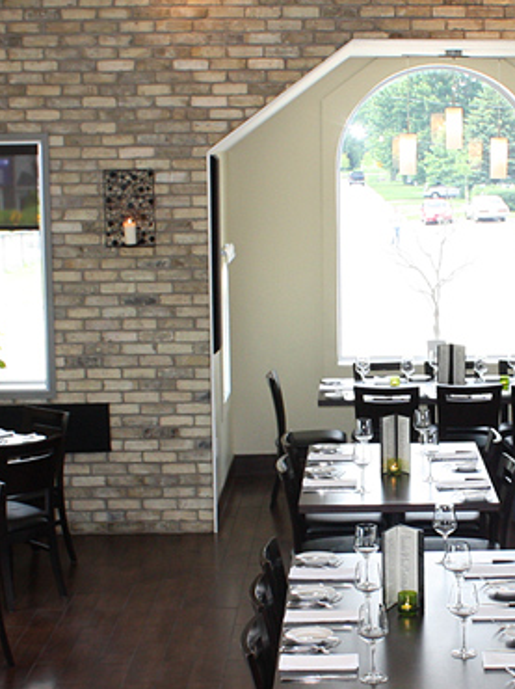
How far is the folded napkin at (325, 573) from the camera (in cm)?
545.9
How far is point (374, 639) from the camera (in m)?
4.61
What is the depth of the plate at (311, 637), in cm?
475.8
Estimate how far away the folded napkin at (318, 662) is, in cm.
452.0
